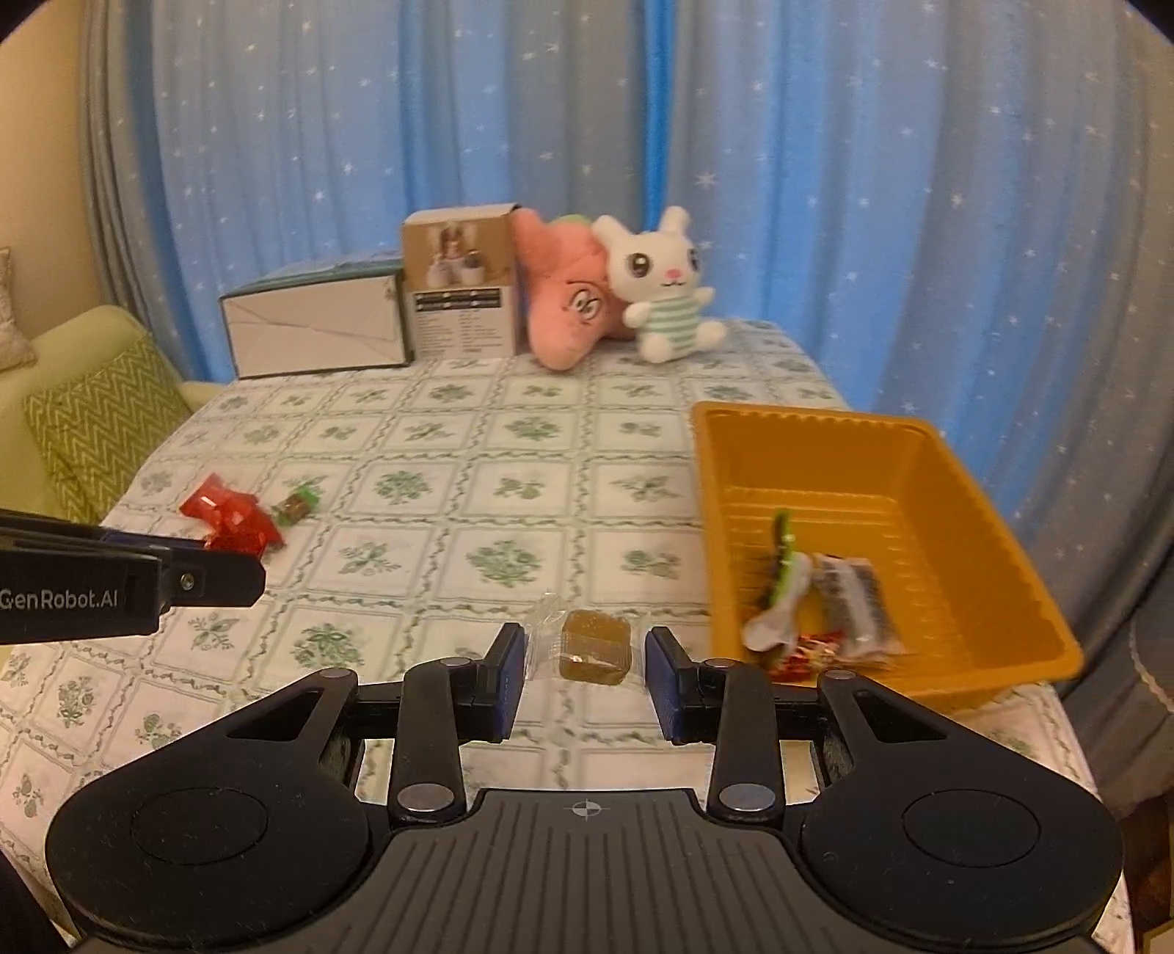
> A horizontal line sweeps down the photo from the top edge. Which of the brown sweet or the white bunny plush does it touch first?
the white bunny plush
> Would a camera move just long enough to touch the brown sweet be too short to touch the white bunny plush?
yes
> If the image is revealed gradually from the bottom up, which of the brown sweet or the white bunny plush appears first?
the brown sweet
